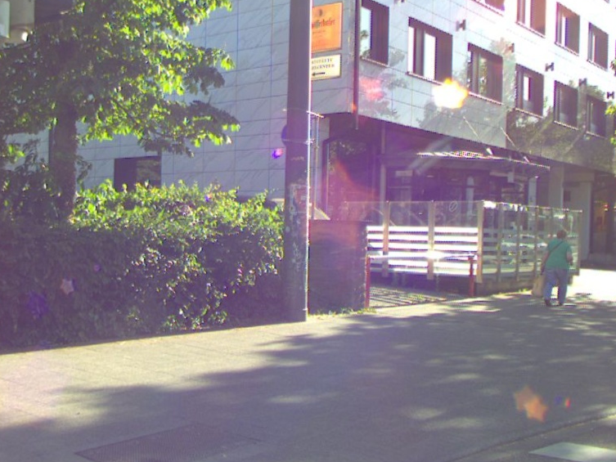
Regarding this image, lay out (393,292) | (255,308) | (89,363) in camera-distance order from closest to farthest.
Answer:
(89,363) → (255,308) → (393,292)

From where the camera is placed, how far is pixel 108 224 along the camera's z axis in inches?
390

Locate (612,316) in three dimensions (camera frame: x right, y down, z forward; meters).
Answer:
(5.06, 1.42, 15.47)

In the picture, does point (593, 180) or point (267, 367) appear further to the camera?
point (593, 180)

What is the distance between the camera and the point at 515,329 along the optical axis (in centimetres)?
1302

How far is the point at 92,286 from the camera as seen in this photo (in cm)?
996

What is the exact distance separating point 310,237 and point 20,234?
16.9ft

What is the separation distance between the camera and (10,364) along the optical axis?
7607mm

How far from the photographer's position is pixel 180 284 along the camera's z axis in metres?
11.5

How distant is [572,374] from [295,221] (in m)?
4.92

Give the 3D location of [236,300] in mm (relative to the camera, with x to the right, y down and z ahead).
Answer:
(-1143, 1067, 12939)

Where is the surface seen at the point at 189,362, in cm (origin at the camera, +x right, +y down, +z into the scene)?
(-125, 134, 855)

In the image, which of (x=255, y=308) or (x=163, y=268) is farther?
(x=255, y=308)

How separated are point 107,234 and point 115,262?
1.33 feet

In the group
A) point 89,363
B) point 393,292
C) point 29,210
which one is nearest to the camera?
point 89,363

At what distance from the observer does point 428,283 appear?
809 inches

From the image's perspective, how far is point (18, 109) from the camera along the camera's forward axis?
12.8m

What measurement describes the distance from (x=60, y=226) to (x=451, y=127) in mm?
18725

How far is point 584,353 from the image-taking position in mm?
10834

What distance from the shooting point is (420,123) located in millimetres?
24932

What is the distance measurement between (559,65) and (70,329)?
29.0m

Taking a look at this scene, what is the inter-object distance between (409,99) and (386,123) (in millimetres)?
1747

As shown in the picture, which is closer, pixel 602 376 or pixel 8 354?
pixel 8 354
